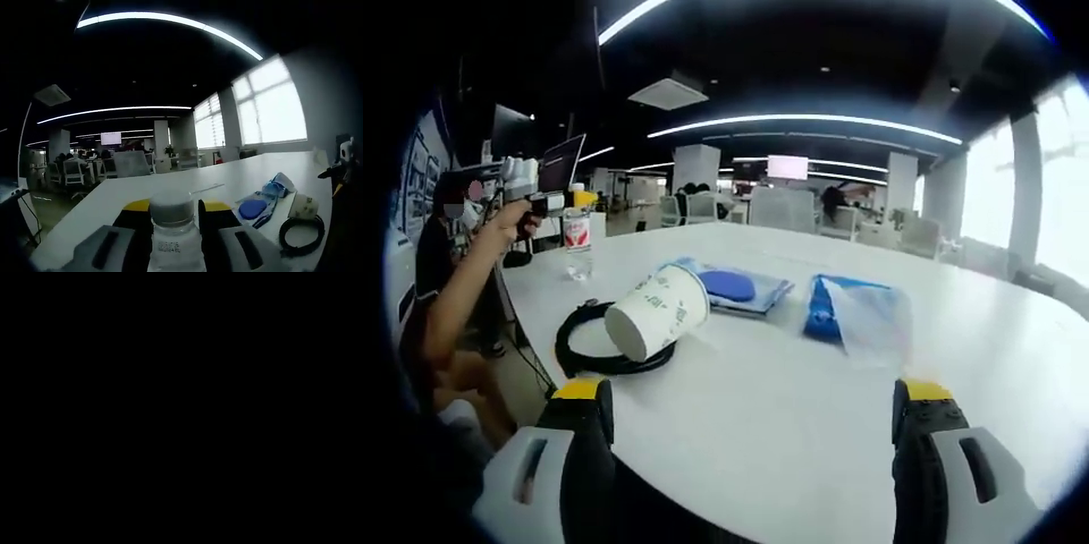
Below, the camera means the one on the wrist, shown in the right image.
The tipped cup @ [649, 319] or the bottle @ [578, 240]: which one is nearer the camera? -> tipped cup
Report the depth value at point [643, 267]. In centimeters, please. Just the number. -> 46.8
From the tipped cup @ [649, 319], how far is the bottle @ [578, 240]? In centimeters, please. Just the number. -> 29.9
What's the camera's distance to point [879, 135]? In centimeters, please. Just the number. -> 391.4
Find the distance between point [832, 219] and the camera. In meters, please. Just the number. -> 2.660
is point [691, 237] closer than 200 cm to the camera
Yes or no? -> Yes.
